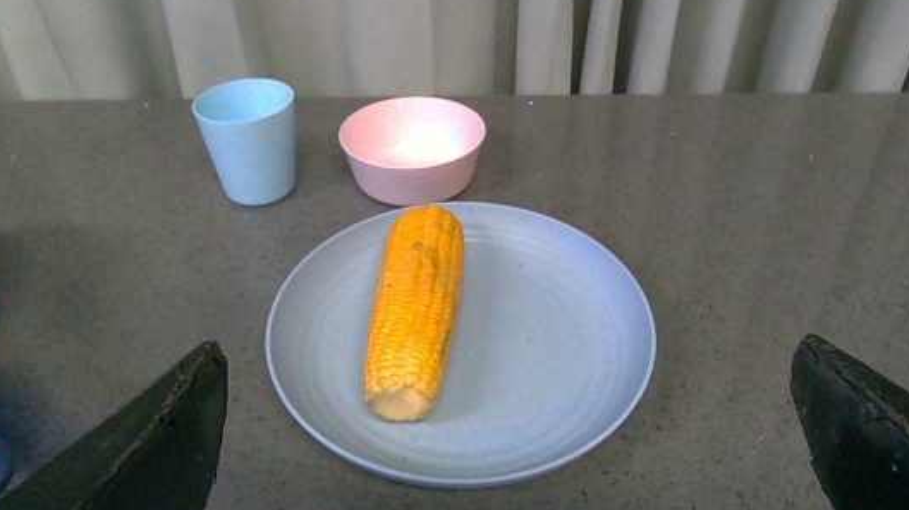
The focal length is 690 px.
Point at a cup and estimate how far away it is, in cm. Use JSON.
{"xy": [234, 134], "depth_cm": 50.4}
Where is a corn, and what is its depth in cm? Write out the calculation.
Position in the image: (413, 315)
Opposite edges: (373, 305), (454, 319)
Size in the image = √((454 − 373)² + (319 − 305)²) = 82 px
Actual size ≈ 4.7 cm
Depth = focal length × actual size ÷ size in the image = 690 × 4.7 ÷ 82 = 39.5 cm
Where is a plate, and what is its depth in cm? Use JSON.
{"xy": [555, 337], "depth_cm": 41.7}
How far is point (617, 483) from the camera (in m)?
0.342
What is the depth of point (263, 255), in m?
0.499
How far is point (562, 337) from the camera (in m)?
0.416
